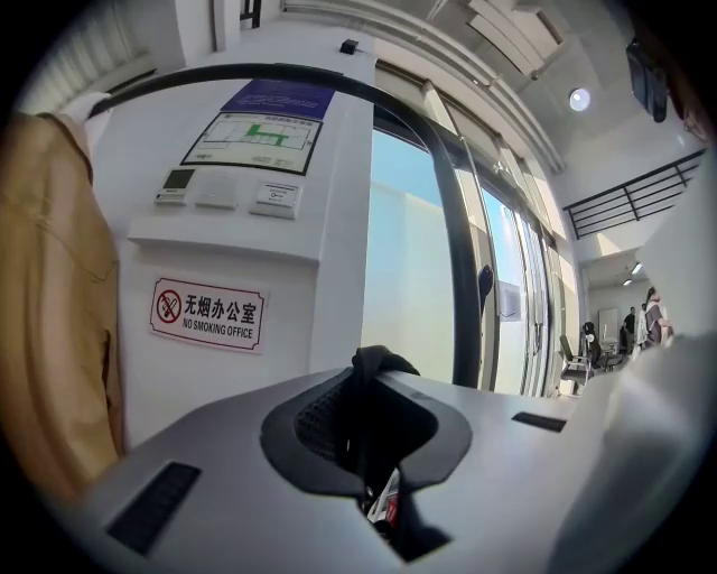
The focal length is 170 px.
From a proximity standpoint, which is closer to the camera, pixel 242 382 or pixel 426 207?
pixel 242 382

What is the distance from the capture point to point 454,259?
0.508 feet

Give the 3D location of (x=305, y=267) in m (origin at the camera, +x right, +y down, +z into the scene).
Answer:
(-0.101, -0.037, 0.321)

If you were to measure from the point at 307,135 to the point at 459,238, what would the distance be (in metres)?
0.442

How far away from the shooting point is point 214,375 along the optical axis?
0.812 feet

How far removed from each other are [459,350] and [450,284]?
2.948 ft

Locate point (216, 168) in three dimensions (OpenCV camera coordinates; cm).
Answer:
(-29.6, -24.9, 25.3)

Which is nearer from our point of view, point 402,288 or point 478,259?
point 402,288

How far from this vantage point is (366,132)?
40.0 centimetres

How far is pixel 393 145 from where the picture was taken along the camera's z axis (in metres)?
0.963

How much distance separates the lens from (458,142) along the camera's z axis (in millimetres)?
1060

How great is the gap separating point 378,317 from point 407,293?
19.7 cm

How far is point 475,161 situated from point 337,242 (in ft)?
5.473

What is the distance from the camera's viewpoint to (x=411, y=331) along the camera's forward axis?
0.788 meters

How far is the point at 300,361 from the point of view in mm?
306

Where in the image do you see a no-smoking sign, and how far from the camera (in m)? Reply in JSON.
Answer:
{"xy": [210, 315], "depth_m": 0.262}

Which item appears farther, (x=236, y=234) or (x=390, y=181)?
(x=390, y=181)

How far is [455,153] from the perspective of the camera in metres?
1.080
